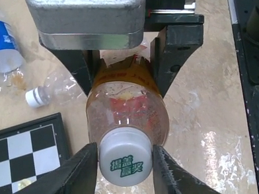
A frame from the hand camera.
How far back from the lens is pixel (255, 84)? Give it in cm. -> Roughly 41.3cm.
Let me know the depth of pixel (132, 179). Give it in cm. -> Roughly 14.2cm.
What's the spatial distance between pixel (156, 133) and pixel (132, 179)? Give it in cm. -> Roughly 3.6cm.
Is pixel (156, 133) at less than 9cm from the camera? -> No.
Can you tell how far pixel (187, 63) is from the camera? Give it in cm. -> Roughly 44.9cm.
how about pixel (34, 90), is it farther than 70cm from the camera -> No.
